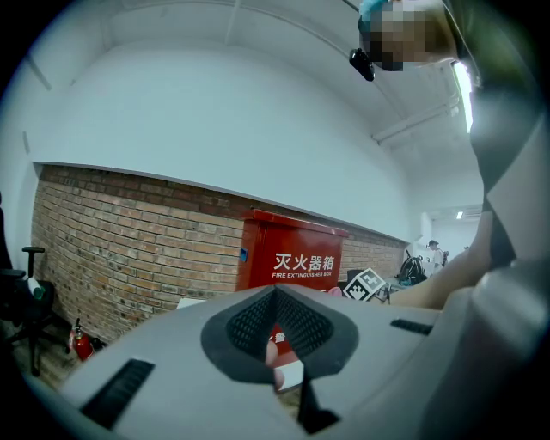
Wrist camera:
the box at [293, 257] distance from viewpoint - 35 cm
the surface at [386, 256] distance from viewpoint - 160 cm
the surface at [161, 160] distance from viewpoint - 53 cm
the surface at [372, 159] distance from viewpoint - 135 cm
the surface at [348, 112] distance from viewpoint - 125 cm
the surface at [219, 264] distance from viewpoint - 73 cm
